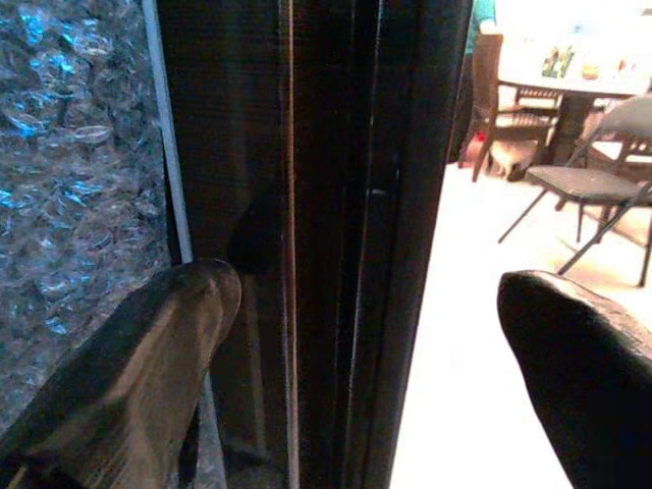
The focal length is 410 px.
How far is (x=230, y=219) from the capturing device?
0.335 feet

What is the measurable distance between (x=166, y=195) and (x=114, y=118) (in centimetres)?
2.1

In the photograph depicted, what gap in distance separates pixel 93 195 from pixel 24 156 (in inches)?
0.56

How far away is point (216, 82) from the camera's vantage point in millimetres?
88

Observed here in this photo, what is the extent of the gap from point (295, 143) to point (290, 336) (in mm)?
56

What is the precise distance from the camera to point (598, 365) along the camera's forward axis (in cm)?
6.8

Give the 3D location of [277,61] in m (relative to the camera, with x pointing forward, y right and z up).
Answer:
(0.086, -0.010, 0.037)

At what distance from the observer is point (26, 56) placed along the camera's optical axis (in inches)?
3.03

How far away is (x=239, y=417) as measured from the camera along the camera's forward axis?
0.14 m

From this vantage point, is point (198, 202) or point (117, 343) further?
point (198, 202)

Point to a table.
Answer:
[572, 71]

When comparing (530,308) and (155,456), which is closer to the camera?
(155,456)

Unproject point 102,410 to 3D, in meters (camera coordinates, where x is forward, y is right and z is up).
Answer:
(0.054, -0.029, -0.022)

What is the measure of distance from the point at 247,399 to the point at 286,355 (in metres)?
0.02

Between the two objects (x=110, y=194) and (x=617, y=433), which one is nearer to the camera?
(x=617, y=433)

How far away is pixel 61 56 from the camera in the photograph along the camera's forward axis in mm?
78

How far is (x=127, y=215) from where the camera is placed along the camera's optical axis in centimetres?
9.7

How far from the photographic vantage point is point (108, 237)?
0.10 metres
